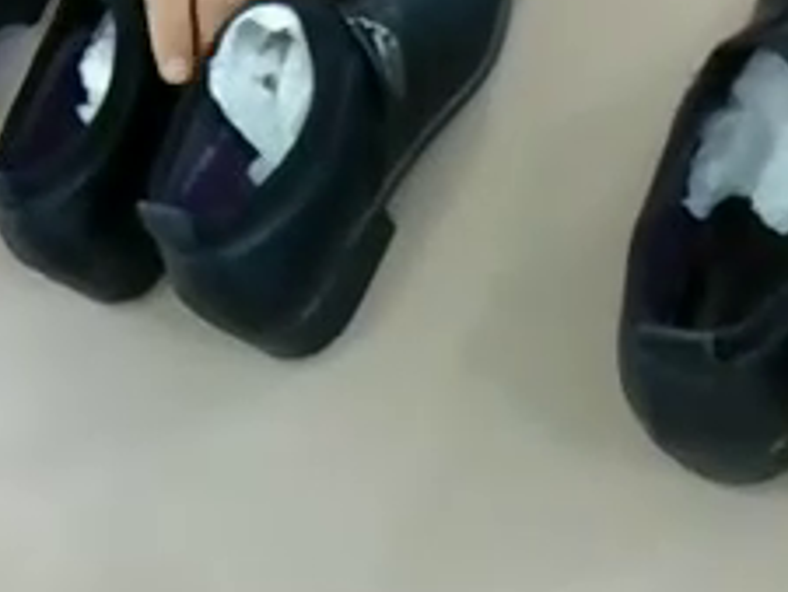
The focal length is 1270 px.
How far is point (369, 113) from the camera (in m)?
0.495
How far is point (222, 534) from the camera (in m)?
0.535
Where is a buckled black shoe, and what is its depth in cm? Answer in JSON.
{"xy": [334, 75], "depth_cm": 48.6}
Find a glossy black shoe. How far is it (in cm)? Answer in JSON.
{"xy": [754, 390], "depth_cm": 36.9}
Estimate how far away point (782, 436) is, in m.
0.389
